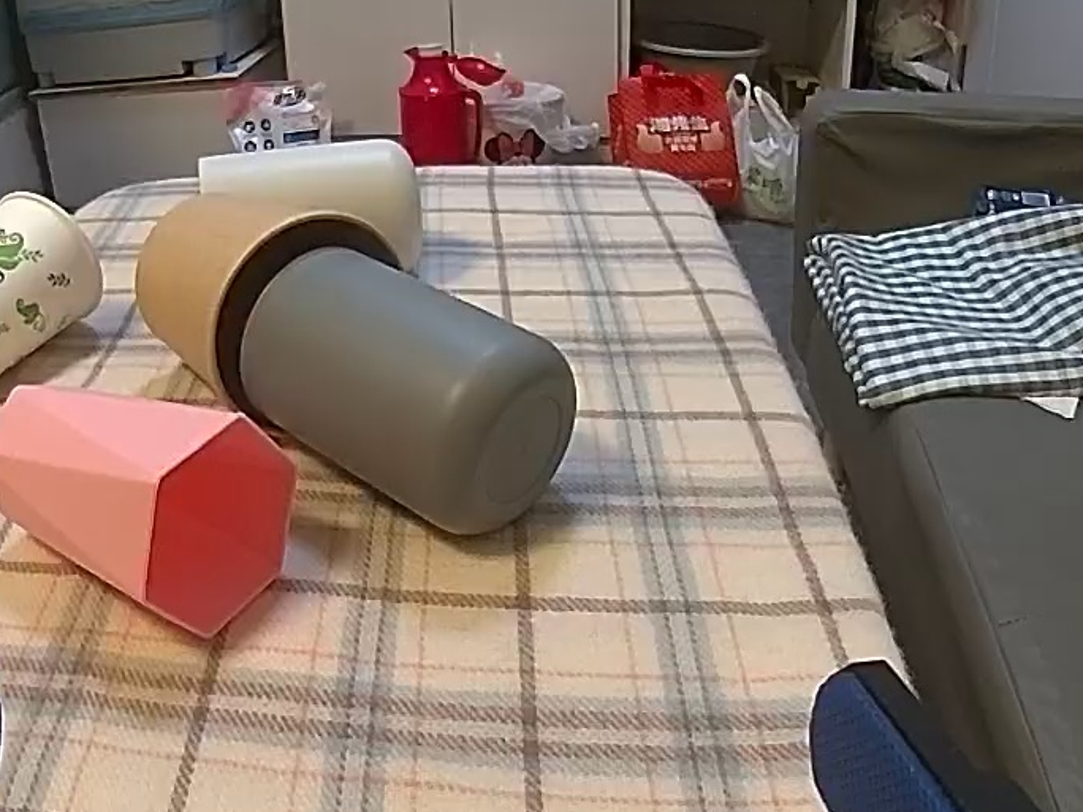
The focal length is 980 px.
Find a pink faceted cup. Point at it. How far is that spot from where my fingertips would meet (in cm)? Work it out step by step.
Where the fingertips would meet: at (419, 647), depth ≈ 12.9 cm
Pink faceted cup: at (143, 507), depth ≈ 25.9 cm
Forward = object depth - fingertip depth = 25.9 - 12.9 = 13.0 cm
Right of the fingertips ≈ -7.4 cm
Down from the fingertips ≈ -0.1 cm
Straight-line distance = √(forward² + right² + down²) = √(13.0² + (-7.4)² + (-0.1)²) = 15.0 cm
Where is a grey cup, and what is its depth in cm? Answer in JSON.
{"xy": [412, 409], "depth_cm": 28.5}
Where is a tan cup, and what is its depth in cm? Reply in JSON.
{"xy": [198, 282], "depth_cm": 35.7}
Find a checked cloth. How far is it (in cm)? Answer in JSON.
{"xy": [1061, 298], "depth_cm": 76.3}
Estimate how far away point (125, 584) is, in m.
0.265
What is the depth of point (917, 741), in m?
0.084
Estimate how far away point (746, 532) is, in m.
0.313
